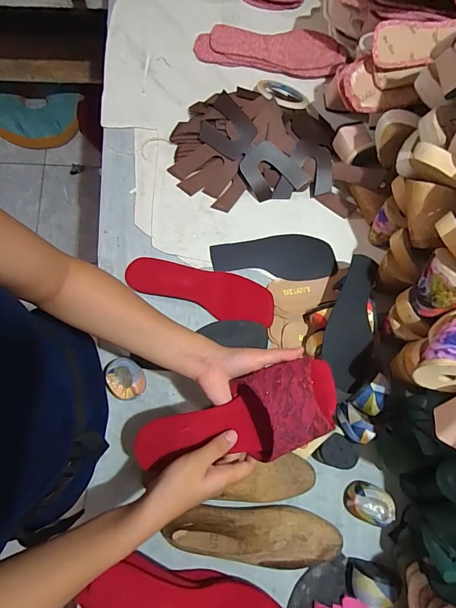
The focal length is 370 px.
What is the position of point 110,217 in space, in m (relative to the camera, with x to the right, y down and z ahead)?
(-0.196, -0.144, 0.611)

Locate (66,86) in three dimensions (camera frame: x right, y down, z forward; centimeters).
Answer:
(-63.6, -85.2, 143.9)

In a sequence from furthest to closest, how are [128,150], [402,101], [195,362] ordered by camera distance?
1. [128,150]
2. [402,101]
3. [195,362]

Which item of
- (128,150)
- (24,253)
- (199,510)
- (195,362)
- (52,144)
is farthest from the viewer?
(52,144)

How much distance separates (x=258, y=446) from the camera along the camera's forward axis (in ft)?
1.313

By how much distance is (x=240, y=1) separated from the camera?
74.6cm

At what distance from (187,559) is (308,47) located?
904 mm

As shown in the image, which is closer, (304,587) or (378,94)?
(304,587)

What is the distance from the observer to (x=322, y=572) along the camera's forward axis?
519 millimetres

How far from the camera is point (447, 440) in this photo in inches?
15.62

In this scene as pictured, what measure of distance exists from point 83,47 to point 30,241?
1409 millimetres

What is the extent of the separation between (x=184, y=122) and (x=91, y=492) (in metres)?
0.609

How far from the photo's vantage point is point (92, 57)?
1.370m

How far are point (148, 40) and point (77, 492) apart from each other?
779 millimetres

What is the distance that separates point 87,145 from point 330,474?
1.499 meters

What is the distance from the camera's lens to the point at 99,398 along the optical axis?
489 millimetres

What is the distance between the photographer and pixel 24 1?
0.948 meters

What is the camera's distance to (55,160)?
1.496 meters

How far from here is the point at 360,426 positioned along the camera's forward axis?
1.701 feet

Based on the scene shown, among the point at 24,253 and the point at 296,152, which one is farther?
the point at 296,152

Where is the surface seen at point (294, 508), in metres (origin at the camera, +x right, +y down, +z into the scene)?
(0.096, 0.298, 0.534)

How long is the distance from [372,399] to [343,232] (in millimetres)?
292
